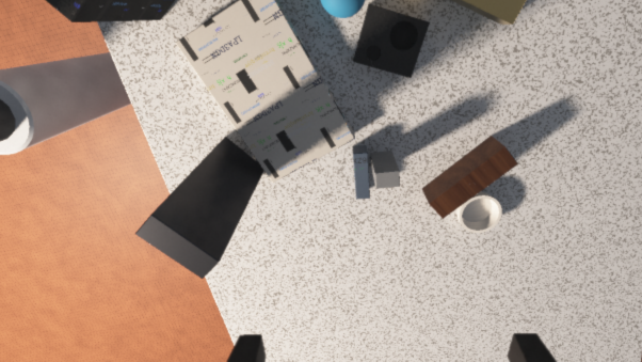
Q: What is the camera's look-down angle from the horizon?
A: about 66 degrees
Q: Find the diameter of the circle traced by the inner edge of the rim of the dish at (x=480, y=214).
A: about 4.5 centimeters
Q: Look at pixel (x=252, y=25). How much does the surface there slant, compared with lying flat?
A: about 0 degrees
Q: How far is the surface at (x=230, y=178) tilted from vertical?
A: about 0 degrees
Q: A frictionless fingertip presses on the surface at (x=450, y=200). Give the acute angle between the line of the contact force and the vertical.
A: about 0 degrees
